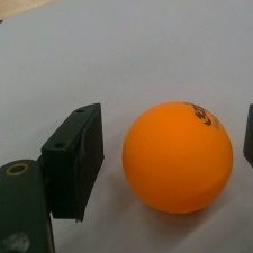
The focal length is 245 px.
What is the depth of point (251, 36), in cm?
16.3
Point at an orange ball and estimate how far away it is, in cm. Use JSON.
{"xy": [178, 155], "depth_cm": 7.9}
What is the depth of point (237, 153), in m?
0.116
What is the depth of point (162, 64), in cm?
14.7
